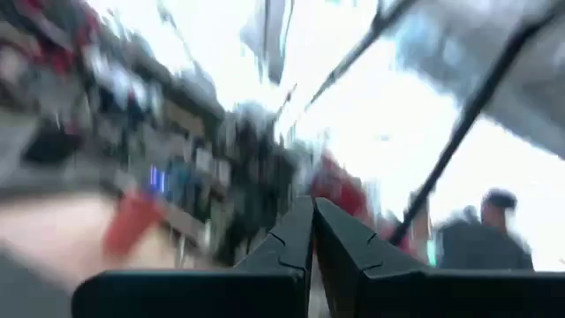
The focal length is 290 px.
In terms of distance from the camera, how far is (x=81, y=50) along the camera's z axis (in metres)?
2.753

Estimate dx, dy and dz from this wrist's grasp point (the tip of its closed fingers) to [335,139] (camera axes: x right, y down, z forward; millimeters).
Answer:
(541, -263, 3018)

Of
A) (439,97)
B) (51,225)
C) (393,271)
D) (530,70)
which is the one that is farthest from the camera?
(439,97)

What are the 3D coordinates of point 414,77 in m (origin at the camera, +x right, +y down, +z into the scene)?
(1.429, -0.925, 3.127)

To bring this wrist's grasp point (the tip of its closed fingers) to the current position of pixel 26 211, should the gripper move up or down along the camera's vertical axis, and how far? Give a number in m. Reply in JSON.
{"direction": "down", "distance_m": 0.066}

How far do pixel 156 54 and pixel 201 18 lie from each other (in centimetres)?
60.7

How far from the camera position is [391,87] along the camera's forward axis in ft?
10.258

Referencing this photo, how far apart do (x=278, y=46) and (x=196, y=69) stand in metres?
0.906

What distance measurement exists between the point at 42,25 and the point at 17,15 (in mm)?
215

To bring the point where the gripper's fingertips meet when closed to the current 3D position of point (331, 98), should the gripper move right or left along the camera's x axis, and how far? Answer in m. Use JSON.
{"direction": "right", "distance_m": 0.501}

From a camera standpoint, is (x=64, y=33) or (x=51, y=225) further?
(x=64, y=33)

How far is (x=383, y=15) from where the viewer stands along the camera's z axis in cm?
289.6

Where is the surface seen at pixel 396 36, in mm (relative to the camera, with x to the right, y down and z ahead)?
(1154, -1283, 2919)

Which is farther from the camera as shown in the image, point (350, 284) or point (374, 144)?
point (374, 144)

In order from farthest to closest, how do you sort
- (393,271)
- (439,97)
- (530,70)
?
1. (439,97)
2. (530,70)
3. (393,271)

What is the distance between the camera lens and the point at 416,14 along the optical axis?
278.8 centimetres

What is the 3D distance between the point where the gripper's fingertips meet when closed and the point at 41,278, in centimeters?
43.9

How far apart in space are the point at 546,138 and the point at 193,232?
3.497 metres

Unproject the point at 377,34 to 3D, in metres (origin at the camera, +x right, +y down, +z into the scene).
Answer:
(0.960, -1.318, 2.940)

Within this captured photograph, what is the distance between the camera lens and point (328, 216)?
0.285 ft

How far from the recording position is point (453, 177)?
2.872 m

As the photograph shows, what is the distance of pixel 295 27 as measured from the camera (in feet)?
9.899

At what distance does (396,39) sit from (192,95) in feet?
7.098

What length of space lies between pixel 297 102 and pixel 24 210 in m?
2.788

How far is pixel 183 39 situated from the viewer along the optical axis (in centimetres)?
300.1

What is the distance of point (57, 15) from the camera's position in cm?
271.0

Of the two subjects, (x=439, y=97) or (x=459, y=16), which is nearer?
(x=459, y=16)
